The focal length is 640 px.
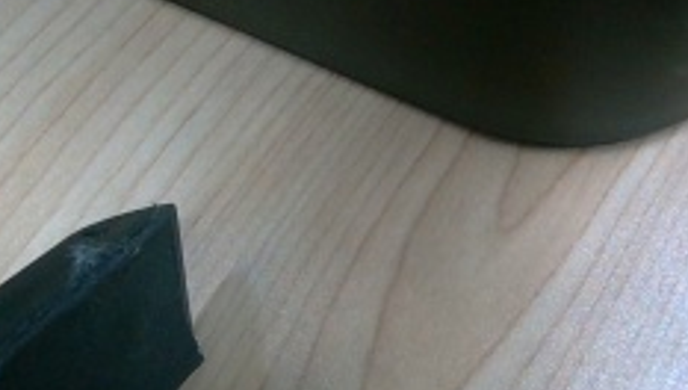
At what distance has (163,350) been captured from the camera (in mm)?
81

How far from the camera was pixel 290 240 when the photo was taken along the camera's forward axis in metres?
0.105

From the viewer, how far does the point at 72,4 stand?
134 millimetres

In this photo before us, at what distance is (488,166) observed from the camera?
10.6 cm

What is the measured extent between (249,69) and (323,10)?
25mm

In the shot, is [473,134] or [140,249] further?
[473,134]

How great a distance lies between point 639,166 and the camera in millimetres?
102

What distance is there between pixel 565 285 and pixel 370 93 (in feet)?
0.157

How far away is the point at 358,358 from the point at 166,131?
53mm

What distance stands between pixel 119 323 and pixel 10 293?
0.011 metres

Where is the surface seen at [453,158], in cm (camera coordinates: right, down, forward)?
(1.9, -0.6, 10.8)

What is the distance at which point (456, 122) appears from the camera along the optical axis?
0.362 ft

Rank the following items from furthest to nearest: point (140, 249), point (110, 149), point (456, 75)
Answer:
point (110, 149), point (456, 75), point (140, 249)

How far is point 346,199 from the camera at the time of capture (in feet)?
0.351

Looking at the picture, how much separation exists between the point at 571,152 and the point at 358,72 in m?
0.039

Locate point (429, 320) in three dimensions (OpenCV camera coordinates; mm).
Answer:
(13, 19, 96)

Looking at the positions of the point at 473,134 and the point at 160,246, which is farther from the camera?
the point at 473,134

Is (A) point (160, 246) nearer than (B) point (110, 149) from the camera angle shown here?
Yes

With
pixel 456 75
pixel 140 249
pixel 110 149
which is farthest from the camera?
pixel 110 149

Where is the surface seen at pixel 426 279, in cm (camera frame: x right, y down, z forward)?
(1.3, 1.3, 9.9)

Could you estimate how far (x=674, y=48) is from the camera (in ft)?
0.270

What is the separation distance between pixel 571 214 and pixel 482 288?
0.019 metres

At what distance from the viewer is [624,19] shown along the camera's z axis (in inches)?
3.01
